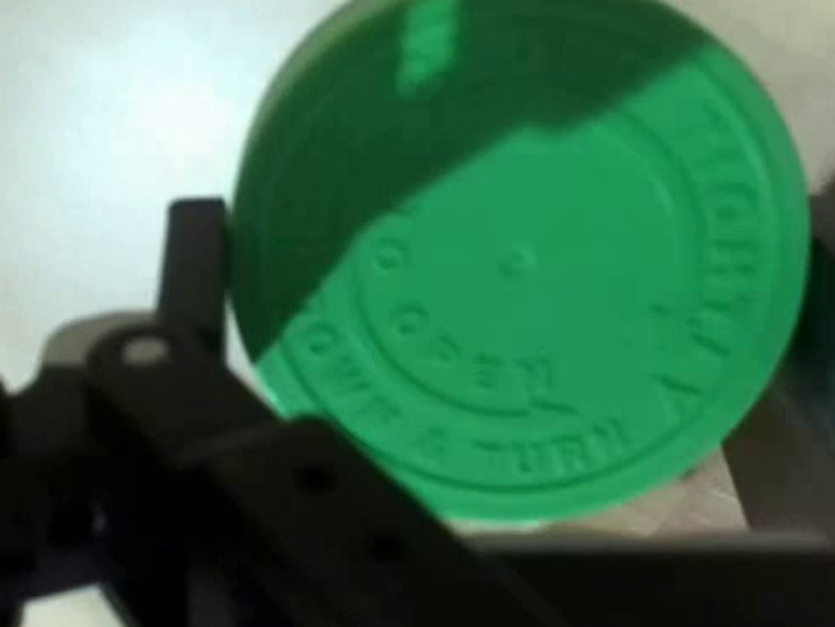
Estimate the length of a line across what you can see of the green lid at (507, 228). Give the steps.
Physical size ≈ 7.2 cm
Endpoints: (276, 76), (759, 395)
Size in the image = √((759 − 276)² + (395 − 76)²) = 579 px
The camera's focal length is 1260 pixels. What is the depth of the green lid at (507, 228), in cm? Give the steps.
Depth = focal length × physical size / size in the image = 1260 × 7.2 / 579 = 15.7 cm
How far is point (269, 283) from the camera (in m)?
0.154
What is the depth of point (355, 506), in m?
0.091
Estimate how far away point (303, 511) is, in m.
0.090
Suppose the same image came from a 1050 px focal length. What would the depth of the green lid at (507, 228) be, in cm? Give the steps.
Depth = focal length × physical size / size in the image = 1050 × 7.2 / 579 = 13.1 cm
